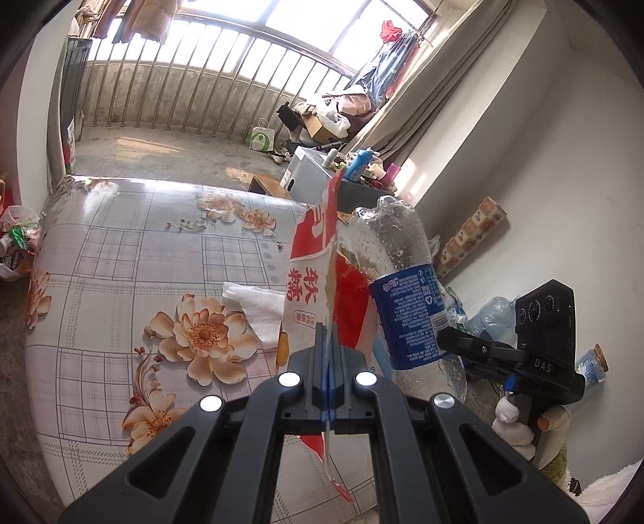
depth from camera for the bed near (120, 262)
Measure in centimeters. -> 26.3 centimeters
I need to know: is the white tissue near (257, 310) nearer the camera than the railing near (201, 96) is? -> yes
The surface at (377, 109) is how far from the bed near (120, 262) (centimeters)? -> 185.2 centimeters
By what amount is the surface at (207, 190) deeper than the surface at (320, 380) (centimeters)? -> 36.8 centimeters
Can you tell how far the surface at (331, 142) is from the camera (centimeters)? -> 160.1 centimeters
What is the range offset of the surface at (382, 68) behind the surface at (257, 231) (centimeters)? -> 106.3 centimeters
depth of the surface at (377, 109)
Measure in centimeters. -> 150.8 centimeters
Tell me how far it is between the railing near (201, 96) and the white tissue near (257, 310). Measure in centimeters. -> 220.1 centimeters
